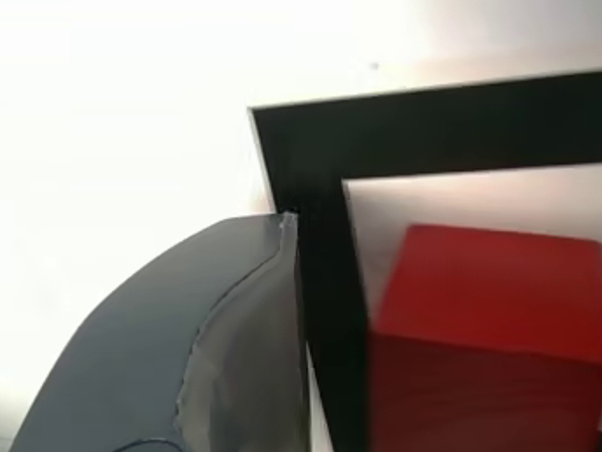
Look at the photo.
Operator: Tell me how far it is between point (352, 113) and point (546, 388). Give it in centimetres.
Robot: Roughly 6.6 cm.
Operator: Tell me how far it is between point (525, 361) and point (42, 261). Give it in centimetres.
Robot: Roughly 13.4 cm.
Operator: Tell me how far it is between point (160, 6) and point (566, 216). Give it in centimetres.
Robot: Roughly 9.3 cm.
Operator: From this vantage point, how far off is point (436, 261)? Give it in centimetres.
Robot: Roughly 13.7 cm.
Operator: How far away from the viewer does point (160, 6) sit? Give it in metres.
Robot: Roughly 0.144 m.
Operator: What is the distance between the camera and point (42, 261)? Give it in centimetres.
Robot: Roughly 18.9 cm.
